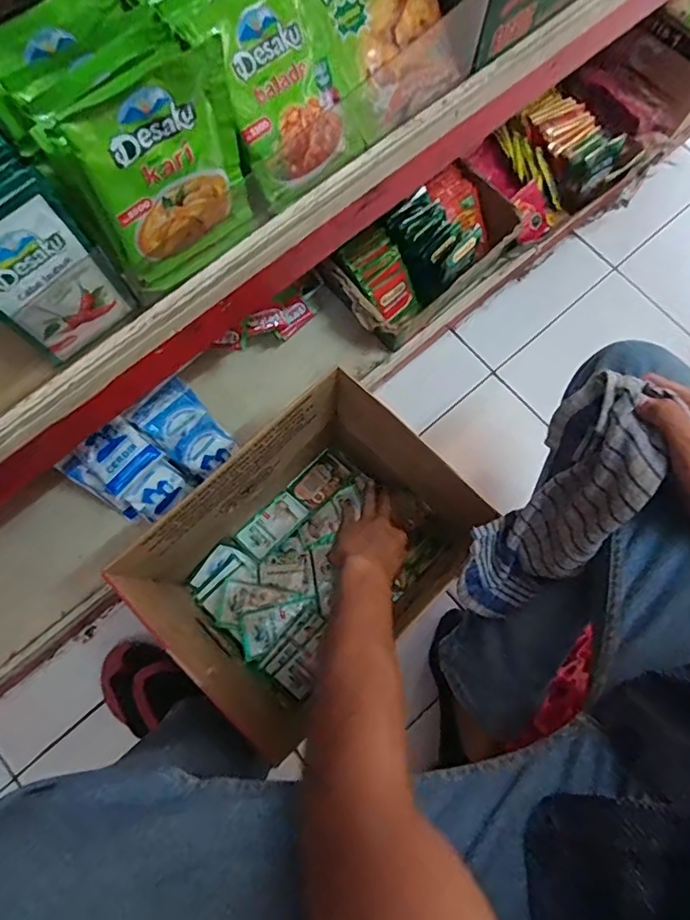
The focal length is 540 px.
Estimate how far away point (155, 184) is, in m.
0.294
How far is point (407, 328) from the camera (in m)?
0.751
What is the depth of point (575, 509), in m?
0.459
